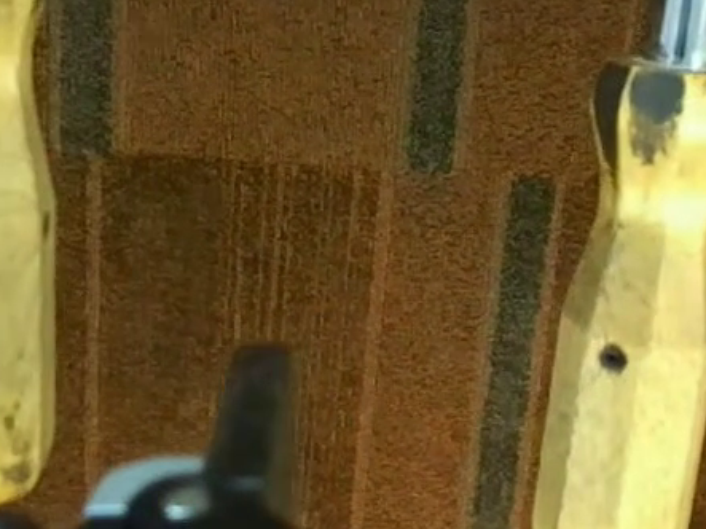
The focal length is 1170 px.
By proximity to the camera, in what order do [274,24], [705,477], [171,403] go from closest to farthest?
1. [274,24]
2. [171,403]
3. [705,477]

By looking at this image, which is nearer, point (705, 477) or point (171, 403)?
point (171, 403)

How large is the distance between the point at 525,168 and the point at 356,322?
228mm

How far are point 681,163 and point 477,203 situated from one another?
0.908 m

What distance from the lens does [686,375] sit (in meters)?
0.253

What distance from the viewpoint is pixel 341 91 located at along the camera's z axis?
43.19 inches

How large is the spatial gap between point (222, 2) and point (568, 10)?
0.323 m

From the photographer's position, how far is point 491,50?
3.611 feet

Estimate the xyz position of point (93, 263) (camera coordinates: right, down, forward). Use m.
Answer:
(-0.247, -0.001, 1.121)

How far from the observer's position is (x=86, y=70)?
1063 millimetres

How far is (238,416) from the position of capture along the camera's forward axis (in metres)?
0.132

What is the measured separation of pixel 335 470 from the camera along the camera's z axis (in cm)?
122.3

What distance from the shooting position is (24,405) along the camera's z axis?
0.807 feet

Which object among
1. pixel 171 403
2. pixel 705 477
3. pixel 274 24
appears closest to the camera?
pixel 274 24

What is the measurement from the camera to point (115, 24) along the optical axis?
3.455 ft

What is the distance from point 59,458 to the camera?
3.876ft

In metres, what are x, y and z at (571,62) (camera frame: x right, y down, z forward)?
(0.210, -0.194, 1.114)

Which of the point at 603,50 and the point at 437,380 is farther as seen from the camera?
the point at 437,380

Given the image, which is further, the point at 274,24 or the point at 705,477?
the point at 705,477

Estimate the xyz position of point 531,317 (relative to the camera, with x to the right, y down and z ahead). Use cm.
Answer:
(18.3, 5.5, 119.4)

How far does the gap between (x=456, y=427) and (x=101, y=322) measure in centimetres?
38.0

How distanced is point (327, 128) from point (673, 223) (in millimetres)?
872

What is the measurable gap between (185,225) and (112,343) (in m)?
0.140
